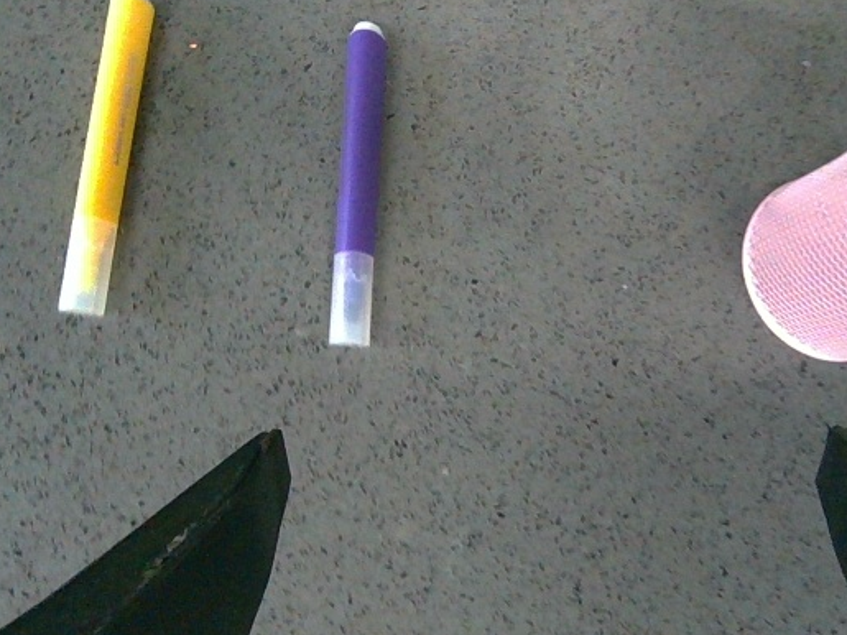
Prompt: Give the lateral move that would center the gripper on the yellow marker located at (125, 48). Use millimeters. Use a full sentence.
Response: Lining my fingers up with the yellow marker located at (125, 48) takes a sideways move of 147 millimeters left.

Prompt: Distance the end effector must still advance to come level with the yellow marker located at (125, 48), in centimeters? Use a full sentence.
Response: Counting only the direction the gripper points, the yellow marker located at (125, 48) is ahead of the jaw tips by 19.2 centimeters.

